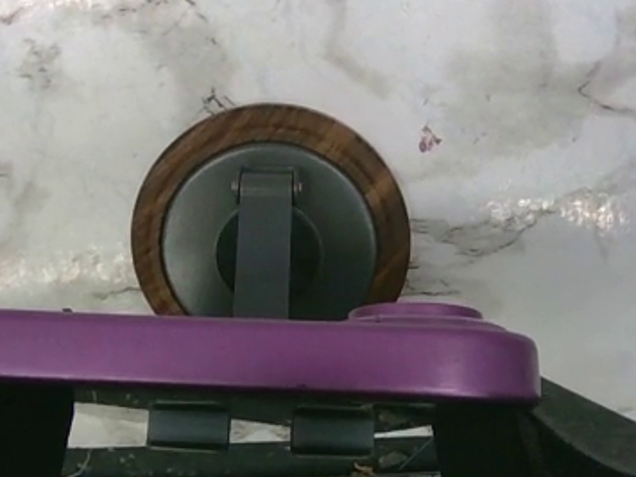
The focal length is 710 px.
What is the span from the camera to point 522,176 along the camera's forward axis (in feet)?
0.779

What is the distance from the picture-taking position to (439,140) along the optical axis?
23.4 centimetres

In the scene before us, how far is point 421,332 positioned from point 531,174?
6.63 inches

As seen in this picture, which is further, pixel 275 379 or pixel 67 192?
pixel 67 192

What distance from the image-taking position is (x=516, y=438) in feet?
0.313

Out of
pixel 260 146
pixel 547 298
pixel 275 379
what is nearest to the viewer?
pixel 275 379

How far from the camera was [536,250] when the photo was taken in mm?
244

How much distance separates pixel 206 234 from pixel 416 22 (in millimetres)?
95

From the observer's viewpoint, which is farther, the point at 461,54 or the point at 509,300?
the point at 509,300

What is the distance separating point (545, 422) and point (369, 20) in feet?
0.538

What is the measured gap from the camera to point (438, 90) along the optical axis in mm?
230

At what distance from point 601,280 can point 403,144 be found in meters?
0.084

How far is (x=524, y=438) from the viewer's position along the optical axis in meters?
0.093

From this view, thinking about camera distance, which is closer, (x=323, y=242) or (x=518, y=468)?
(x=518, y=468)

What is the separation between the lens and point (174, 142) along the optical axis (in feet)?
0.754

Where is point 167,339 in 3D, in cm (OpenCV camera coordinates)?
(-1.8, 1.2, 8.2)

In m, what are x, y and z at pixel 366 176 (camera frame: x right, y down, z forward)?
(0.015, -0.020, 0.229)

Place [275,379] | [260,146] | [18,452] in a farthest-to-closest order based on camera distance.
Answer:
[260,146]
[18,452]
[275,379]

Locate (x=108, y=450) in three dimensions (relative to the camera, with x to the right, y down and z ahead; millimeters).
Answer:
(-81, 82, 266)

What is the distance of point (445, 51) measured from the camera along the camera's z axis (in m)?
0.227

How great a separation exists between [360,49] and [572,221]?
0.300 ft

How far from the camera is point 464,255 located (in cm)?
24.4

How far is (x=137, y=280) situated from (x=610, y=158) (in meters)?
0.165
